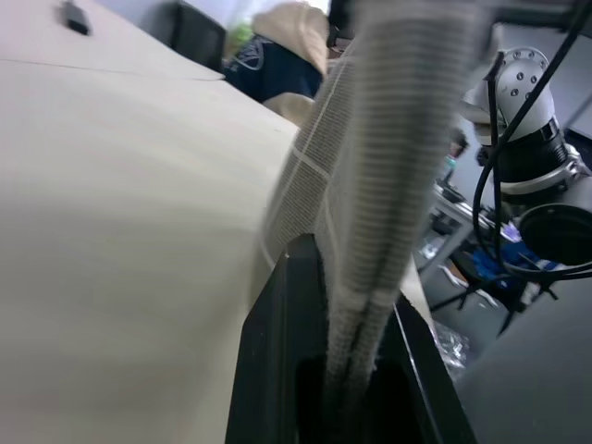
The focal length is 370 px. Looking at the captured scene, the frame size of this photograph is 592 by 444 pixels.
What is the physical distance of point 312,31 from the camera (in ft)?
2.938

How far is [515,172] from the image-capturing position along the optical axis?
31.4 centimetres

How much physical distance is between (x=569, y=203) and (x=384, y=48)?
328 millimetres

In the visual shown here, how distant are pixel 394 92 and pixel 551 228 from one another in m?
0.332

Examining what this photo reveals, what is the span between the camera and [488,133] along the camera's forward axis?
308mm

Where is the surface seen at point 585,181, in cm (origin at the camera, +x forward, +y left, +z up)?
(30.6, -24.7, 3.6)

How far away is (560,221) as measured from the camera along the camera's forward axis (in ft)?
1.005

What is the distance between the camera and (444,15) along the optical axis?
0.053 m

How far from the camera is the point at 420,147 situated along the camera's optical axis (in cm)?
5.6

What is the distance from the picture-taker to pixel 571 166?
0.305m

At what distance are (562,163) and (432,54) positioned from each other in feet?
1.068

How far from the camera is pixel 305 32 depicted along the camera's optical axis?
2.890 ft

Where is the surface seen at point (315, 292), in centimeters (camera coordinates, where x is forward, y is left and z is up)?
(6.8, -0.4, -1.3)

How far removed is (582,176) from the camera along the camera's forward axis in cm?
30.8

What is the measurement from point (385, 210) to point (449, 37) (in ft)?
0.089

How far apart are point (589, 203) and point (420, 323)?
31.6 cm

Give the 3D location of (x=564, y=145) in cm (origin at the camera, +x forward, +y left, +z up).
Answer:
(30.8, -23.0, 6.7)
